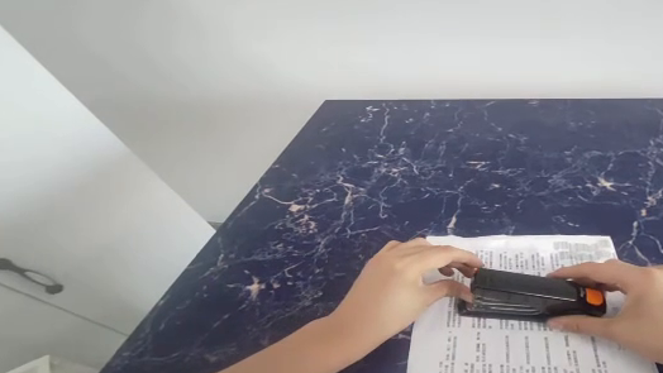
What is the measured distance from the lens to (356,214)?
515 mm

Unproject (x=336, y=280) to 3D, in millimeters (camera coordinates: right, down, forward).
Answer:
(5, 135, 428)

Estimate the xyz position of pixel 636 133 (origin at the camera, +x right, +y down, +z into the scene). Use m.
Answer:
(0.463, -0.116, 0.524)

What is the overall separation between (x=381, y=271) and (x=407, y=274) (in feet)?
0.074

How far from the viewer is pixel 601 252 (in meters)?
0.356

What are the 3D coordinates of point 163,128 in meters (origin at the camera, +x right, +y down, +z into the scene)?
(-0.616, -0.284, 1.836)

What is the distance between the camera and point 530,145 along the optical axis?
1.838ft

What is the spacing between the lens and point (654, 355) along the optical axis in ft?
0.719

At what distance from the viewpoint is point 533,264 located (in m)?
0.367

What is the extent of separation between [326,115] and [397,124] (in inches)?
5.87

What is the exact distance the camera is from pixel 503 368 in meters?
0.286

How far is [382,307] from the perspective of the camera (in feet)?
1.013

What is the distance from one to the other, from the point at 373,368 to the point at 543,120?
0.560 m

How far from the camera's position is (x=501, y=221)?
436 mm

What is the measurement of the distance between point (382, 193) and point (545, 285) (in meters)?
0.291

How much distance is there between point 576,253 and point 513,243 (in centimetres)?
6.8

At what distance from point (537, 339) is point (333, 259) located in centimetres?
24.6

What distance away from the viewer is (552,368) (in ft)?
0.890
